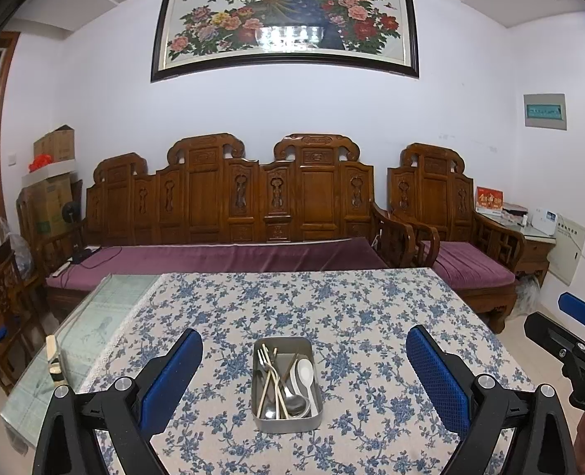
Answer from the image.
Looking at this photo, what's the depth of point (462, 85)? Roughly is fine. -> Approximately 132 cm.
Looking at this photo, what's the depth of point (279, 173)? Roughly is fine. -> Approximately 152 cm.
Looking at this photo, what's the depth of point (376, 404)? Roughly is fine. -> Approximately 39 cm.
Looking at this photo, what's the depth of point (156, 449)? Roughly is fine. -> Approximately 28 cm.
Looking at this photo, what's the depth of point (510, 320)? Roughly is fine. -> Approximately 121 cm.
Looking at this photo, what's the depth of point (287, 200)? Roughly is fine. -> Approximately 153 cm.
